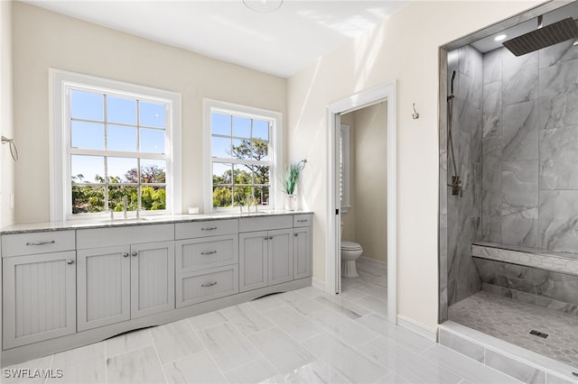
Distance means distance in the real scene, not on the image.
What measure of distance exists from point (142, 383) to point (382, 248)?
342 cm

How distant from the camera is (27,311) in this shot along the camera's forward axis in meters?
2.00

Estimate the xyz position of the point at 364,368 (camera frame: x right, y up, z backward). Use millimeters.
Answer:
(506, -1184, -1884)

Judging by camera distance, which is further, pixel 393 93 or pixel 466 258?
pixel 466 258

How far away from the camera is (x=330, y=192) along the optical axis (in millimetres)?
3250

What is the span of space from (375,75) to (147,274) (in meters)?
2.78

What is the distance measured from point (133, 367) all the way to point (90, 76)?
99.8 inches

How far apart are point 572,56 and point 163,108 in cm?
411

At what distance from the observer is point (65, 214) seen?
2572 millimetres

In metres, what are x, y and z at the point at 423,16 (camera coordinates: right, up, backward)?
(1.10, 1.44, -2.30)

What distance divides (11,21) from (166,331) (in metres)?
2.89

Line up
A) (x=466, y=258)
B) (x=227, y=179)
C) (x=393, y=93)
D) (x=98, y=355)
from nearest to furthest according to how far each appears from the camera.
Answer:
(x=98, y=355) < (x=393, y=93) < (x=466, y=258) < (x=227, y=179)

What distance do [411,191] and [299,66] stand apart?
86.4 inches

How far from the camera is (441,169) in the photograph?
2201 mm

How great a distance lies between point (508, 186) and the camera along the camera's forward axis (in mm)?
3092

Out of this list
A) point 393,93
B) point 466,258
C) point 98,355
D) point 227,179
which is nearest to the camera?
point 98,355

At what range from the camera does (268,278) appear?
3.16m

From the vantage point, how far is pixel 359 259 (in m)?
4.54

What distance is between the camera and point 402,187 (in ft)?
8.11

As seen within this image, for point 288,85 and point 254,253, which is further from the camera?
point 288,85

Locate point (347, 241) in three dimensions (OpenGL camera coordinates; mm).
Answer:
(919, -776, -4430)

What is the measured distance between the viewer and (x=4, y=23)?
2.15 m

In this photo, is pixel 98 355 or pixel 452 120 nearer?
pixel 98 355
